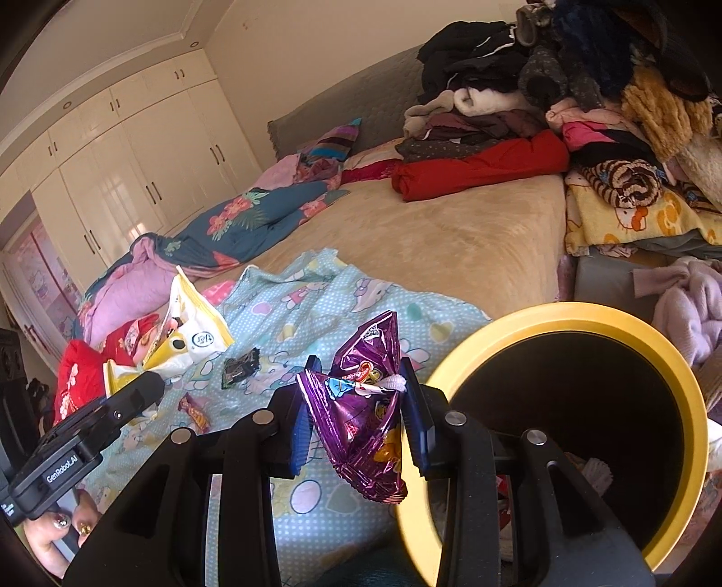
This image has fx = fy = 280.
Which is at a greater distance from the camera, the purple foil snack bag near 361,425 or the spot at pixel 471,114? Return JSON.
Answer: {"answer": "spot at pixel 471,114"}
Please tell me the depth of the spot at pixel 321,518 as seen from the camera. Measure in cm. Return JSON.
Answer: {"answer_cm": 18.4}
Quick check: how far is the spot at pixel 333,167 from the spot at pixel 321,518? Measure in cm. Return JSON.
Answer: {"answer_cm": 133.0}
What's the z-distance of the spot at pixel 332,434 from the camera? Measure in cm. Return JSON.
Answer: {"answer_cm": 9.1}
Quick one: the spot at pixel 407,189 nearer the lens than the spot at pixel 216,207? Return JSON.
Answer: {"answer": true}
